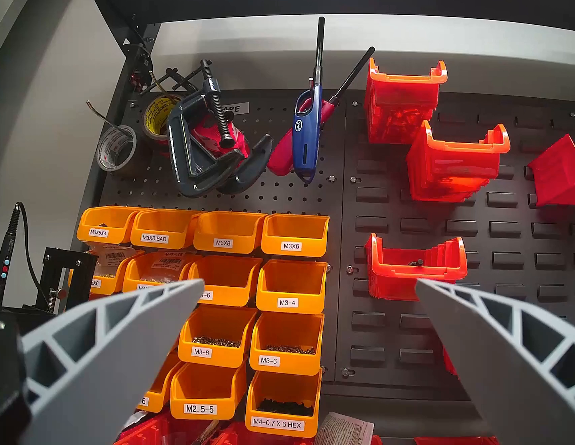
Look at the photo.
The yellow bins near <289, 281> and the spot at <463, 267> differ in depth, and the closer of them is the spot at <463, 267>.
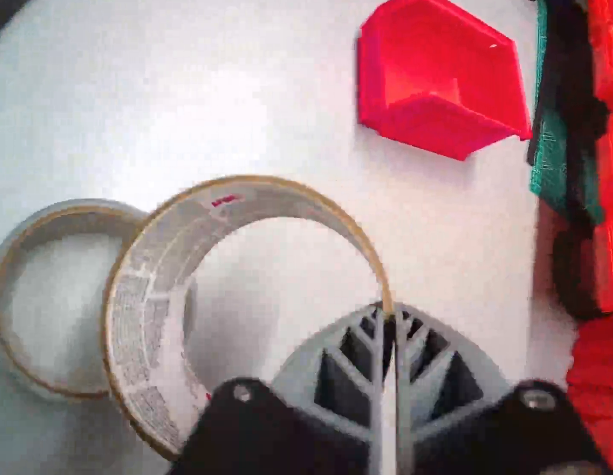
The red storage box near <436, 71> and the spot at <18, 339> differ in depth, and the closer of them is the spot at <18, 339>.
